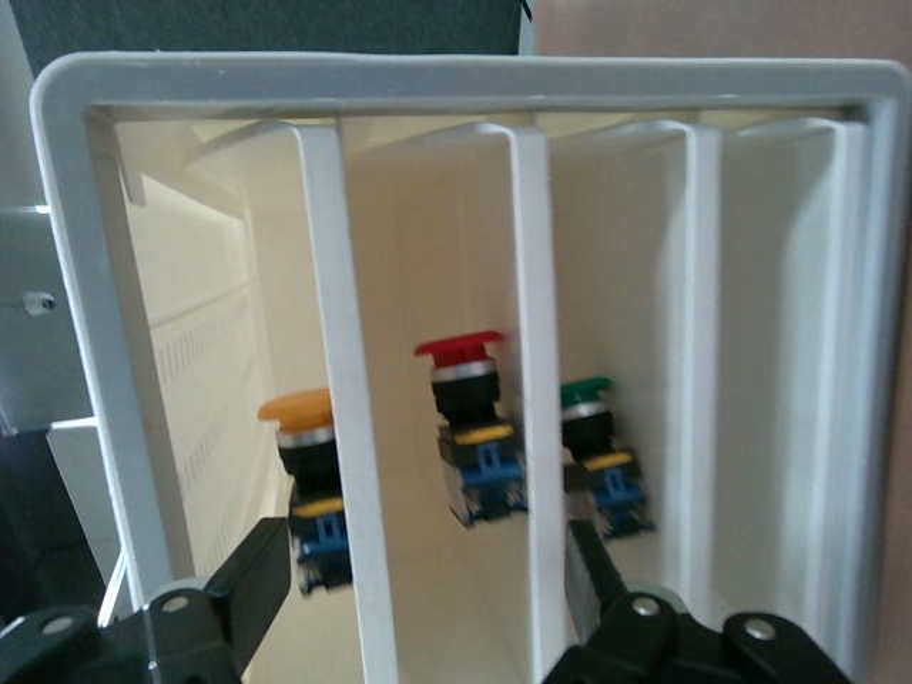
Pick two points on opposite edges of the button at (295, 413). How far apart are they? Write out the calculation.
Actual span ≈ 1.7 cm
Edge pixels: (292, 394), (299, 432)
Apparent span = √((299 - 292)² + (432 - 394)²) = 39 px
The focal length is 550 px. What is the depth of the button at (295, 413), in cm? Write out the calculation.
Depth = focal length · actual span / apparent span = 550 · 1.7 / 39 = 24.0 cm
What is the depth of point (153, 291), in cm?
18.2
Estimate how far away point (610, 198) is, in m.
0.25
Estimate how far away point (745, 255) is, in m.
0.25
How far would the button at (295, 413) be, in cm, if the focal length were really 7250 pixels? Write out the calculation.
Depth = focal length · actual span / apparent span = 7250 · 1.7 / 39 = 316.0 cm
